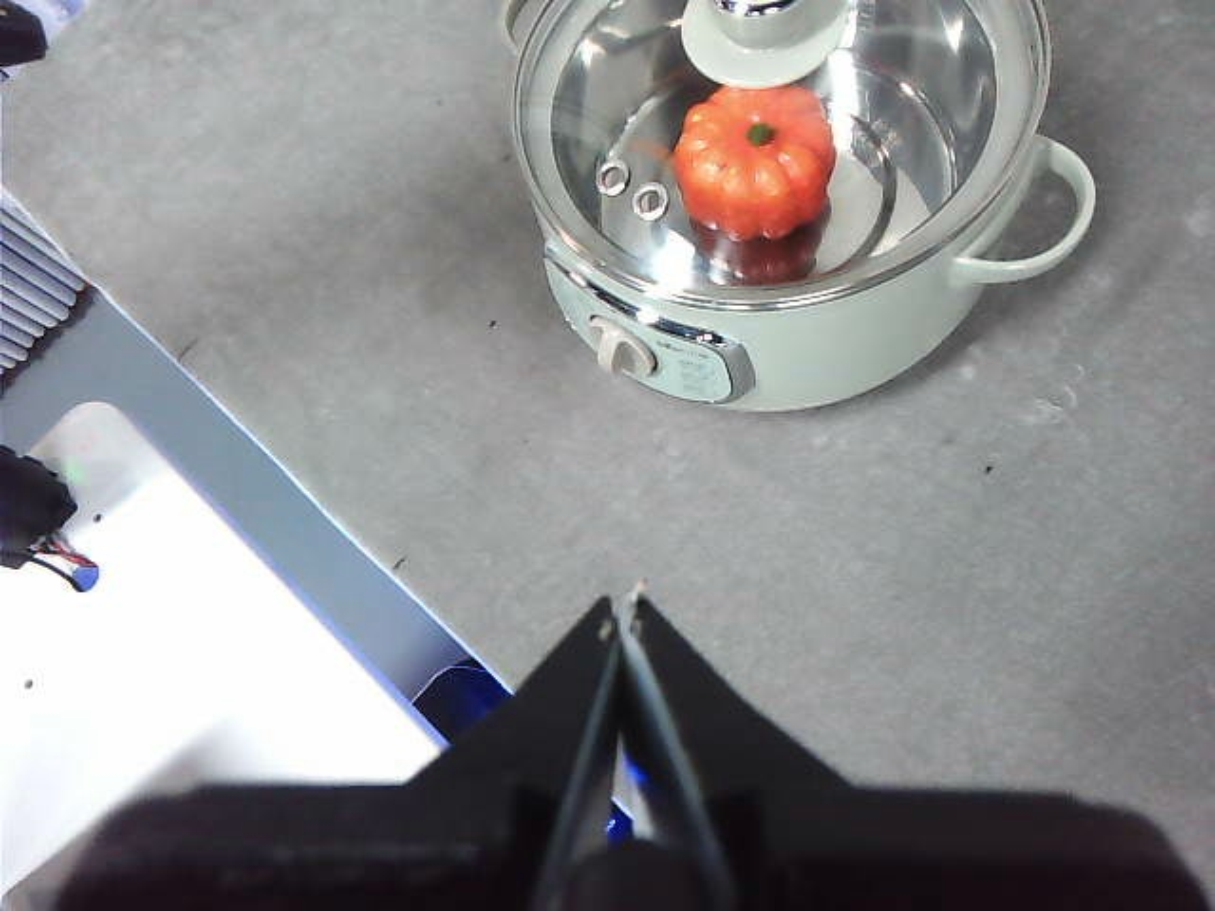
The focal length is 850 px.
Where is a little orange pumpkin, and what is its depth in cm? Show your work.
Location: (756, 150)
Edge pixels: (674, 165), (834, 161)
Size in the image = √((834 - 674)² + (165 - 161)²) = 160 px
Physical size ≈ 7.8 cm
Depth = focal length · physical size / size in the image = 850 · 7.8 / 160 = 41.4 cm
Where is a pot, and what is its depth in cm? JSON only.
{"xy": [934, 86], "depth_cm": 43.0}
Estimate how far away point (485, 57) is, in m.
0.61
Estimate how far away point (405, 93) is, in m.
0.61
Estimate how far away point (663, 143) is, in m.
0.51
